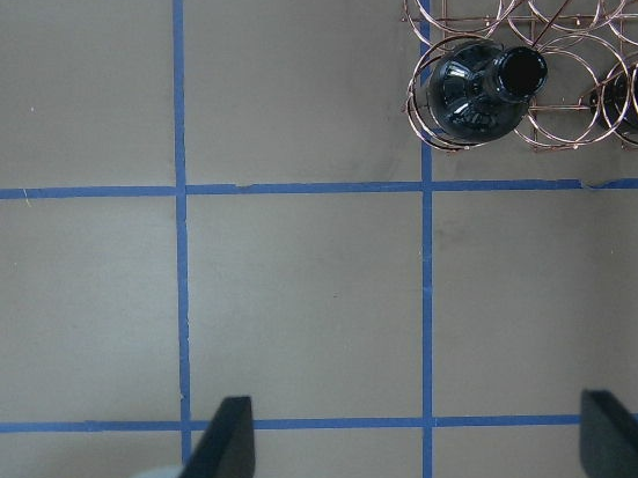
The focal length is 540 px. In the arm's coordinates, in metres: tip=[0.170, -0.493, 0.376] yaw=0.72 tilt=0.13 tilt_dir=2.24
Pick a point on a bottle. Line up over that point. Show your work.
Bottle: pixel (500, 85)
Spot straight below the gripper: (384, 273)
Offset right in the picture ~ 0.058 m
Offset up in the picture ~ 0.122 m
Picture right, in the arm's axes = (cos(yaw), sin(yaw)) = (cos(0.72), sin(0.72)) = (0.752, 0.659)
Picture up, in the arm's axes = (-sin(yaw), cos(yaw)) = (-0.659, 0.752)
Move = offset right * picture right + offset up * picture up = 0.058 * (0.752, 0.659) + 0.122 * (-0.659, 0.752) = (-0.037, 0.130) m
Target = tip + move = (0.170, -0.493) + (-0.037, 0.130) = (0.133, -0.363) m
Length of the move = sqrt((-0.037)**2 + 0.130**2) = 0.135 m
Lined up before moving (within 0.02 m)? 0.135 >= 0.02, so no
